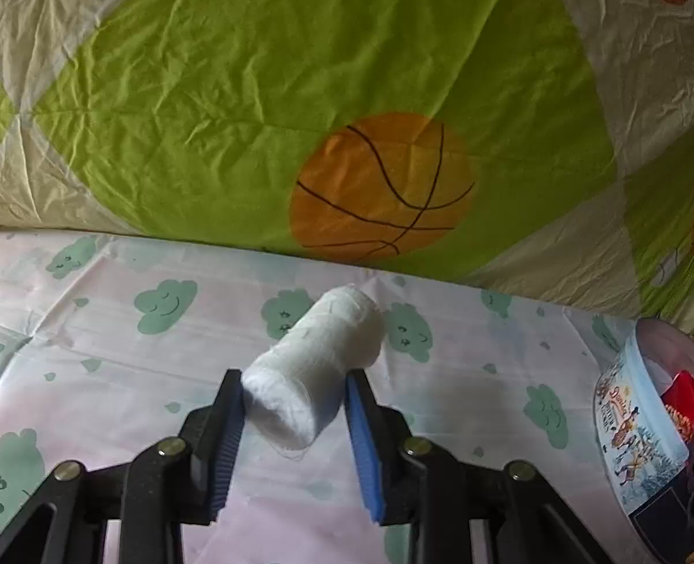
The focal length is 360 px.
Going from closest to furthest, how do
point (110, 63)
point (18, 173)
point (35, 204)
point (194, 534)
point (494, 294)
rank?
point (194, 534) < point (110, 63) < point (18, 173) < point (35, 204) < point (494, 294)

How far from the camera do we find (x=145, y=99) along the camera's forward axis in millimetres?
198

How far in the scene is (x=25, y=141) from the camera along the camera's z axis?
19.0cm

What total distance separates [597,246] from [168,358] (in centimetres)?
44.8

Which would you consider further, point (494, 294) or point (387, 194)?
point (494, 294)

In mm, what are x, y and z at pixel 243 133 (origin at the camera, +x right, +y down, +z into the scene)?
(-70, -106, 228)

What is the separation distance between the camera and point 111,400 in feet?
0.516

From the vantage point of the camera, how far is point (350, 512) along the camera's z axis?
5.66 inches

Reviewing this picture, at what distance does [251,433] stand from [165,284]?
151 mm

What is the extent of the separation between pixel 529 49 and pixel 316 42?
0.162 meters

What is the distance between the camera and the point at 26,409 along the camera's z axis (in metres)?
0.127

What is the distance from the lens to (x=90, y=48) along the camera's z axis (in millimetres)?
163

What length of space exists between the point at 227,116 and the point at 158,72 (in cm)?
6.2

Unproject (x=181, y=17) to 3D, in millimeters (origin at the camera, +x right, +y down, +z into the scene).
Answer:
(-102, -180, 168)

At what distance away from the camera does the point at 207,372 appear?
19.7cm

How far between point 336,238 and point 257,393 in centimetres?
20.8

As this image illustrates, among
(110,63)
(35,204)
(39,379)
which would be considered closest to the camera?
(39,379)

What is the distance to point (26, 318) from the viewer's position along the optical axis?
0.586ft

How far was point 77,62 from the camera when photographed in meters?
0.166

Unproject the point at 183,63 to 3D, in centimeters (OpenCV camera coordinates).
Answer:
(-10.5, -15.1, 18.8)

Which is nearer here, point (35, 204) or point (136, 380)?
point (136, 380)

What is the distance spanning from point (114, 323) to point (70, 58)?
209 mm

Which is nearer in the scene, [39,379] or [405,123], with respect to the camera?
[39,379]
